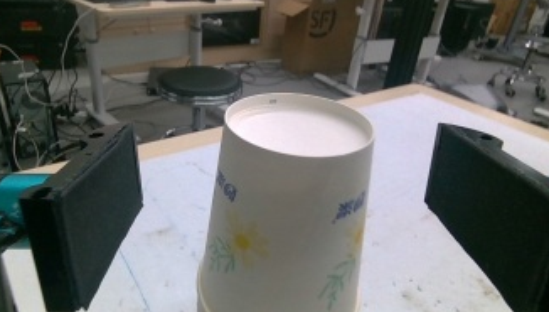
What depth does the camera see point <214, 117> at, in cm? 184 cm
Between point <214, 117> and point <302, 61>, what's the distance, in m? 1.13 m
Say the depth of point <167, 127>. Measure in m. 1.86 m
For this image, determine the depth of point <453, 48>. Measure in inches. 160 in
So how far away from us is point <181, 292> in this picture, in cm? 29 cm
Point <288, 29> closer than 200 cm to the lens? no
